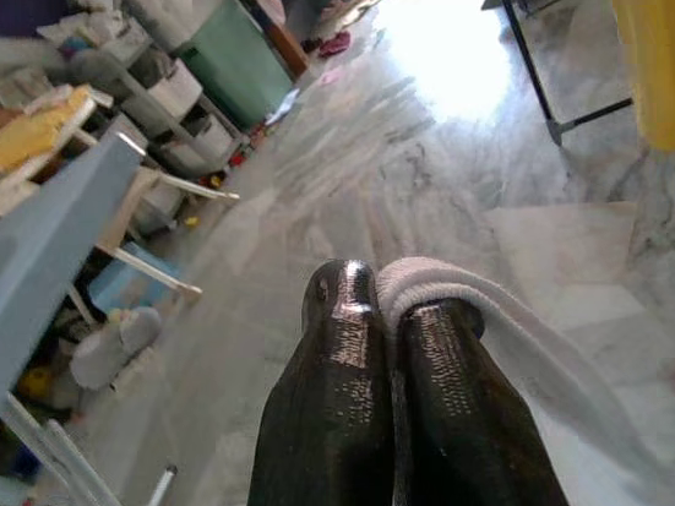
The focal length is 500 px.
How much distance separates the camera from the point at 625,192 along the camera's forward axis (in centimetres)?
101.1

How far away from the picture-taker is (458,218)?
1254mm

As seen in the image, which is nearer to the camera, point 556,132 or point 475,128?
point 556,132

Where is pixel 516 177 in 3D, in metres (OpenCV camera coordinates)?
(0.445, -0.189, 1.228)

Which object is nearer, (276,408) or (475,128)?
(276,408)

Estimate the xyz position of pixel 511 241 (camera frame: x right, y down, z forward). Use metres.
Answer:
(0.389, -0.025, 1.103)

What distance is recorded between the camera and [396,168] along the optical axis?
1.563 meters

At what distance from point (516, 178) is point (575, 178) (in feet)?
0.477

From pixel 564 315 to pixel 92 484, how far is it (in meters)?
0.823

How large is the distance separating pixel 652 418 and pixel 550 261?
356 mm

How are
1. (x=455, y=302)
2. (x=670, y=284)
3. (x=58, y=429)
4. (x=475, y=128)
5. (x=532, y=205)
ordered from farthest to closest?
(x=475, y=128)
(x=532, y=205)
(x=670, y=284)
(x=58, y=429)
(x=455, y=302)

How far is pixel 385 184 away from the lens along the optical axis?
1.544 meters

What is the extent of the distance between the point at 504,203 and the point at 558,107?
343mm

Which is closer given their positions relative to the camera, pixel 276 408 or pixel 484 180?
pixel 276 408

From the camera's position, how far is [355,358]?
0.064 metres

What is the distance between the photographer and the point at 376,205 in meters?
1.498

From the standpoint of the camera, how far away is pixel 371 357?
65 mm

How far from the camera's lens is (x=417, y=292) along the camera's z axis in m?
0.083

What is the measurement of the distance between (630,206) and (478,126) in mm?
575

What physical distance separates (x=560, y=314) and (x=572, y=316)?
0.074 ft

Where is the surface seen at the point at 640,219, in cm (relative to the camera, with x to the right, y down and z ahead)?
(58.9, -6.5, 95.2)

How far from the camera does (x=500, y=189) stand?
1.234 meters

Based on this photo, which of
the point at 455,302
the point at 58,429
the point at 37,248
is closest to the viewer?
the point at 455,302
